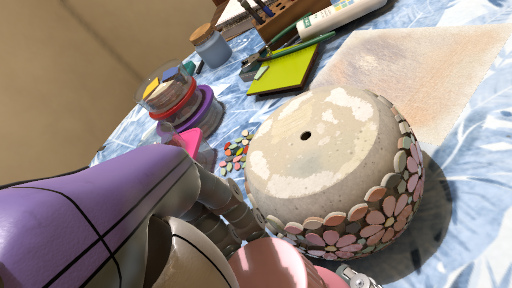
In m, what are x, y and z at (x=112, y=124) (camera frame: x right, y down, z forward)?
(-0.894, -0.122, 2.004)

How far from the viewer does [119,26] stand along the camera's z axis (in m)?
2.025

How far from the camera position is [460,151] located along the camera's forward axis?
0.372 meters

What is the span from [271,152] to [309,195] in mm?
83

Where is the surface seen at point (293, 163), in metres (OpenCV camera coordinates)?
(0.039, 0.020, 0.332)

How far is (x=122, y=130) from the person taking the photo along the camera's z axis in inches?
40.03

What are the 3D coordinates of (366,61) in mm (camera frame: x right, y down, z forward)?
(195, -146, 568)

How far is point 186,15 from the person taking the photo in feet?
6.297

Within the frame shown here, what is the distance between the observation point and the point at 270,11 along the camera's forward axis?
747 millimetres

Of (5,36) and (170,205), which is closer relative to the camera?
(170,205)

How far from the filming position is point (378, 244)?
32.4 centimetres

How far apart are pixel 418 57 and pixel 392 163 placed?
28.9 centimetres

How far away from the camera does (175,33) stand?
2016mm

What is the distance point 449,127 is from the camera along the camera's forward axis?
398mm

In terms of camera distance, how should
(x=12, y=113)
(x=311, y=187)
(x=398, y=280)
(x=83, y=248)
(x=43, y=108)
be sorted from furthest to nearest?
(x=43, y=108), (x=12, y=113), (x=398, y=280), (x=311, y=187), (x=83, y=248)

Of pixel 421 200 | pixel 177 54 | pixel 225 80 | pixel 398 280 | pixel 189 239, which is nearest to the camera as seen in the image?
pixel 189 239

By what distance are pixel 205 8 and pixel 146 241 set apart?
78.32 inches

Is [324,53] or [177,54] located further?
[177,54]

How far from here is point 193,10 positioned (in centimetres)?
189.1

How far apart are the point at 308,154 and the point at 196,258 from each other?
253mm

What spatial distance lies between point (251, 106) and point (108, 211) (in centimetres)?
62.2

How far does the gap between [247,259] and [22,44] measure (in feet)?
6.578

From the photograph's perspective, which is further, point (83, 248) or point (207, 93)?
point (207, 93)
